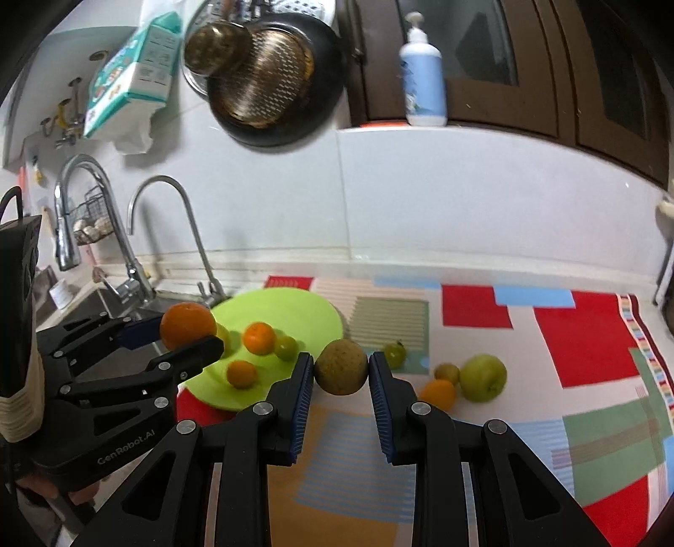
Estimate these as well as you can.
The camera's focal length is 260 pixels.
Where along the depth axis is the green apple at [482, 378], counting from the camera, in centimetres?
The camera is 20.0 centimetres from the green apple at [482, 378].
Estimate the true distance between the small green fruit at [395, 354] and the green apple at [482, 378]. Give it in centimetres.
That's roughly 9.8 centimetres.
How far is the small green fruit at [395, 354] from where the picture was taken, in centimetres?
Its depth is about 26.6 centimetres.
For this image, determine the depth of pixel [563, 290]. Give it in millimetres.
About 313 millimetres.
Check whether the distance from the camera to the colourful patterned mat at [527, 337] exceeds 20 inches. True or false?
false
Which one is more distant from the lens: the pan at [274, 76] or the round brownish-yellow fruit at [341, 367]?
That's the pan.
